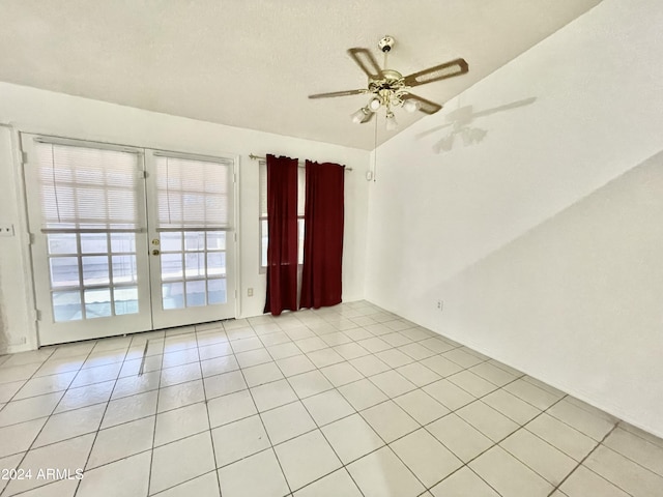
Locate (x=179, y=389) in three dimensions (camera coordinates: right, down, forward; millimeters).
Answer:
(-1230, 1146, 2121)

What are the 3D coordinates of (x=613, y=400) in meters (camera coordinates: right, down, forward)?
(2.12, 1.14, 1.97)

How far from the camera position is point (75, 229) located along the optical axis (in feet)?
8.73

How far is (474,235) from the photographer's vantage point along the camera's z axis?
2850mm

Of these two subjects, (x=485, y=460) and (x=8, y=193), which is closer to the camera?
(x=485, y=460)

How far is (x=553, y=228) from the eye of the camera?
7.39ft

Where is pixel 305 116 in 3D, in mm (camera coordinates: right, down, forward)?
(-325, -1625, 3219)

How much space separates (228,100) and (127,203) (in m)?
1.56

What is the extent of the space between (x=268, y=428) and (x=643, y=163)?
3.14 meters

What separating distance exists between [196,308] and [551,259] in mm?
3836

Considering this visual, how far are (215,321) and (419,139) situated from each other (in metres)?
3.63

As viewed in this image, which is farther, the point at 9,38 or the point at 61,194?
the point at 61,194

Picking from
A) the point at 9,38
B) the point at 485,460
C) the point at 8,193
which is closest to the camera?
the point at 485,460

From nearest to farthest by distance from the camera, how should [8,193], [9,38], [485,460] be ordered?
[485,460]
[9,38]
[8,193]

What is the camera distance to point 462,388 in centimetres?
224

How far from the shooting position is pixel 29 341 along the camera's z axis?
2.62 meters

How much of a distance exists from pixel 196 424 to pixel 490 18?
3.68 metres

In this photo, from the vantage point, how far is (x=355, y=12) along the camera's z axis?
6.27ft

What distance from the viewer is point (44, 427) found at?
5.62ft

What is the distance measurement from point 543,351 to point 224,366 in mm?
2929

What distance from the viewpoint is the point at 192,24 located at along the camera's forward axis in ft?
6.37

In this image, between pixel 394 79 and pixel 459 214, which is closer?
pixel 394 79

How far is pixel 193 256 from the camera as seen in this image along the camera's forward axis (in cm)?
325
